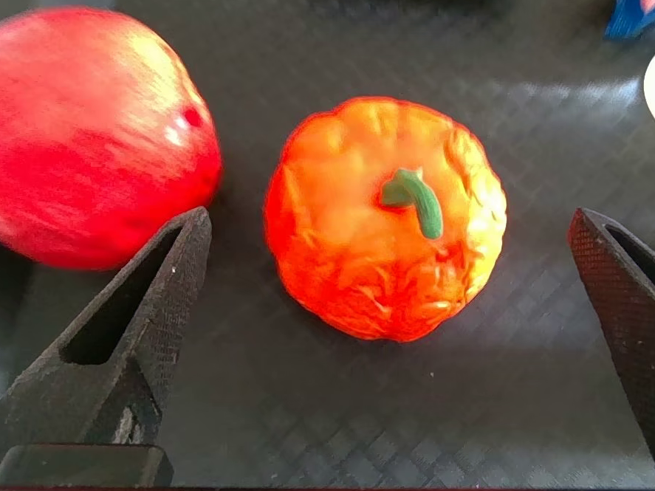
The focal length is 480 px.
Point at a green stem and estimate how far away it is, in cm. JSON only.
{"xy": [405, 191], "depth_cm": 12.3}
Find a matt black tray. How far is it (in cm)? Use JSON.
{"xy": [484, 407], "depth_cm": 16.6}
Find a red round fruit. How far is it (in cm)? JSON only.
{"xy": [73, 148], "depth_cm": 13.0}
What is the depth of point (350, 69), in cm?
21.8
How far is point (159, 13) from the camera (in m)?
0.229
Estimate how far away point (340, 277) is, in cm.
13.0
